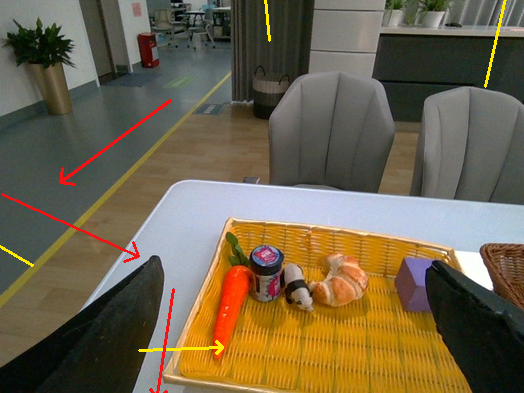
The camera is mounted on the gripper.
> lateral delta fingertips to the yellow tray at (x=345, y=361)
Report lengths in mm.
100 mm to the right
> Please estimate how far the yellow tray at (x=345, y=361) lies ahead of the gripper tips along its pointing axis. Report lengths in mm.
About 183 mm
